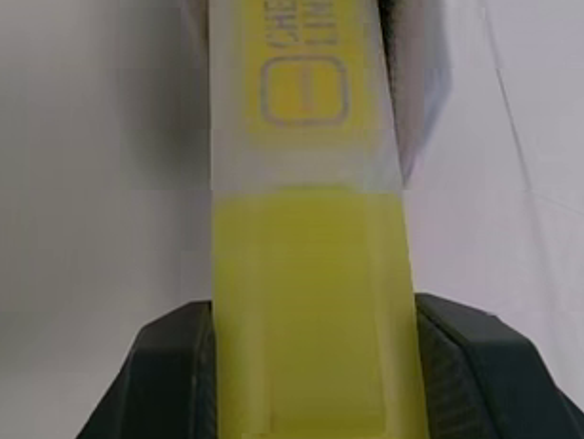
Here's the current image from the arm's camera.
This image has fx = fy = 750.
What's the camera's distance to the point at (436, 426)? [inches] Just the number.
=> 3
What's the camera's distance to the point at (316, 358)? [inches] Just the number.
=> 3
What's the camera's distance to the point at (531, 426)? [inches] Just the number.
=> 3
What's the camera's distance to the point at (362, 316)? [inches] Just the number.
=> 4
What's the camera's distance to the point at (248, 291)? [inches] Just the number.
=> 4
